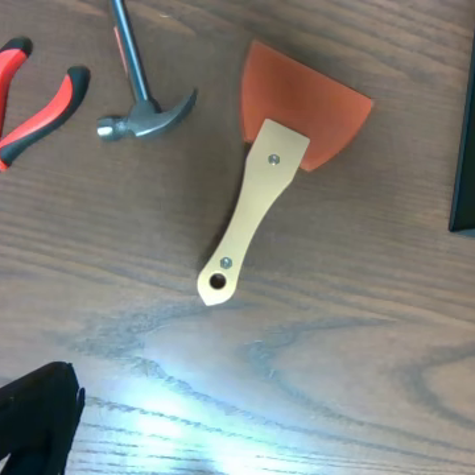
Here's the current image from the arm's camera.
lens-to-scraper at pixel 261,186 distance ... 28 cm
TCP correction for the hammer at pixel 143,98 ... Left by 10 cm, then up by 3 cm
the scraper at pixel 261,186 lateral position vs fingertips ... Left by 2 cm
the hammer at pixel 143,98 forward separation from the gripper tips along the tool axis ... 22 cm
